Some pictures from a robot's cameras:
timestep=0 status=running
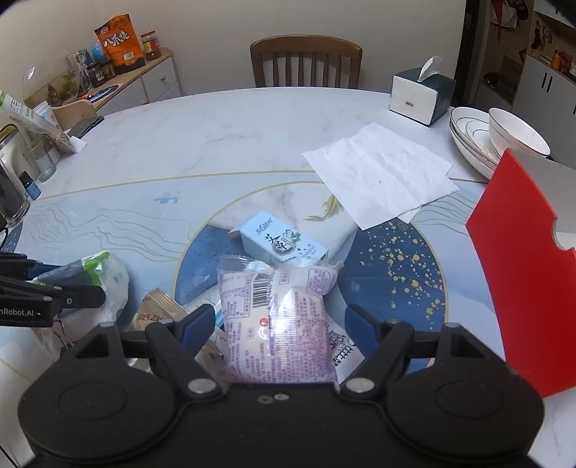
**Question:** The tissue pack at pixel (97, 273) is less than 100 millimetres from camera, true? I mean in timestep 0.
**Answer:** No

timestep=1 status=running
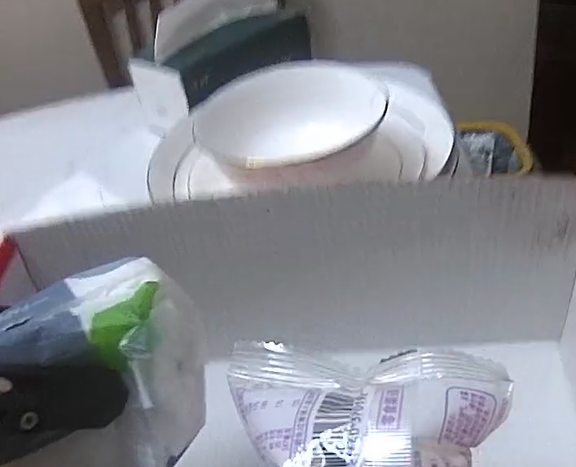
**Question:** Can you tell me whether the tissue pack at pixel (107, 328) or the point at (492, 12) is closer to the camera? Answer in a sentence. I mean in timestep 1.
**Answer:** Comparing how far the tissue pack at pixel (107, 328) and the point at (492, 12) are from the camera, the nearer is the tissue pack at pixel (107, 328).

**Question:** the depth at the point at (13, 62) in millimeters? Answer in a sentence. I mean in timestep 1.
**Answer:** From the lens, the point at (13, 62) is about 1304 millimetres away.

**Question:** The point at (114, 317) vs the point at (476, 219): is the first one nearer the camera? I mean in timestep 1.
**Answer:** Yes

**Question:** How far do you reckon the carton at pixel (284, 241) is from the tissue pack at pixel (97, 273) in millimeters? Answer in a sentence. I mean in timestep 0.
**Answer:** The tissue pack at pixel (97, 273) lies at a distance from the carton at pixel (284, 241) of about 158 millimetres.

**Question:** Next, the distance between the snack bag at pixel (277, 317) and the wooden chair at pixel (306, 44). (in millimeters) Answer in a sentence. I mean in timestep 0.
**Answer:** The distance of the snack bag at pixel (277, 317) from the wooden chair at pixel (306, 44) is about 1110 millimetres.

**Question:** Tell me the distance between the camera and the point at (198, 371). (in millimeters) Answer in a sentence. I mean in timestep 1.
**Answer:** The z-distance from the camera to the point at (198, 371) is 172 millimetres.

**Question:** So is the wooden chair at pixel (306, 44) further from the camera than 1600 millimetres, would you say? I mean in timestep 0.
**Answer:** No

